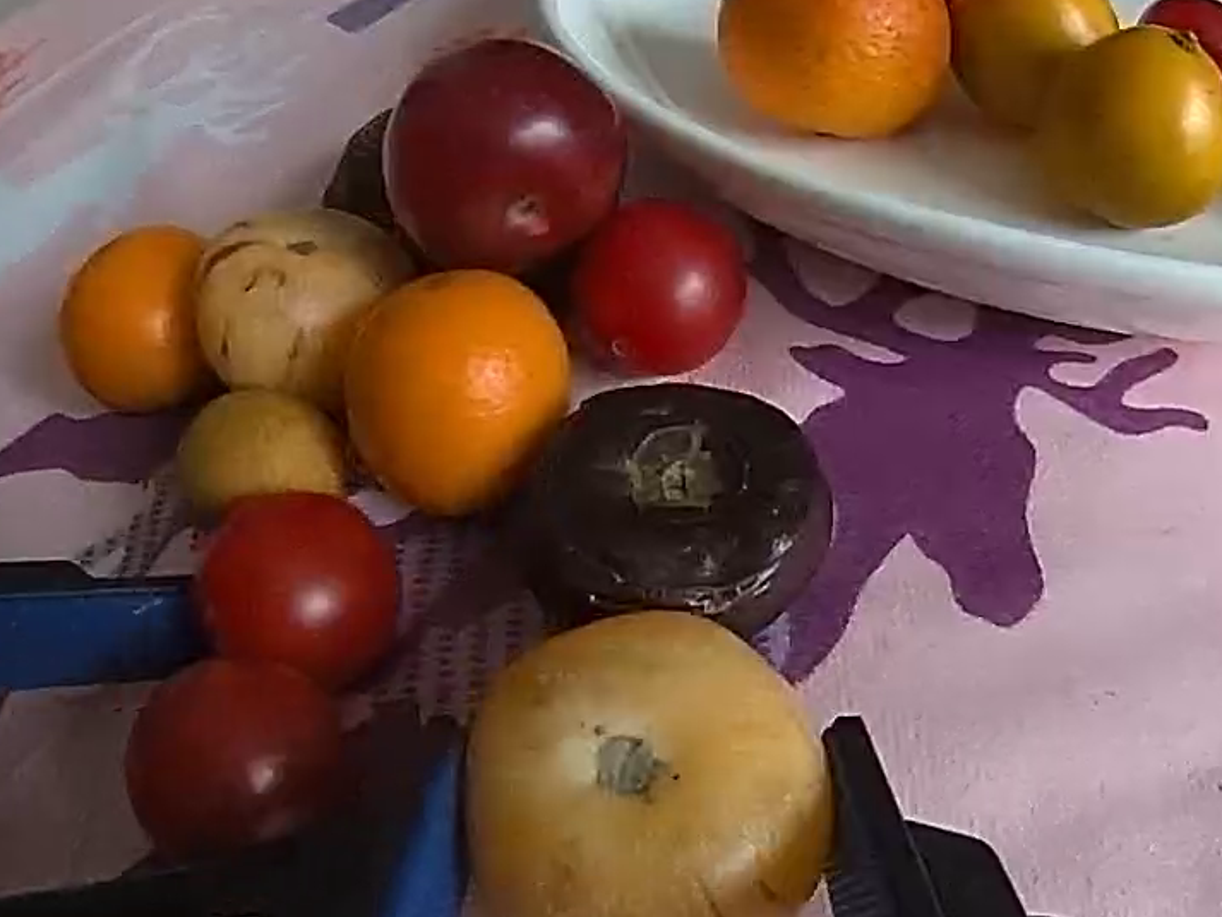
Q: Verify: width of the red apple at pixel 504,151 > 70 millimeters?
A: No.
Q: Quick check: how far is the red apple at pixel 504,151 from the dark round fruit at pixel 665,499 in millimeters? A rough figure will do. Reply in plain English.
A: Taking depth into account, the red apple at pixel 504,151 and the dark round fruit at pixel 665,499 are 58 millimeters apart.
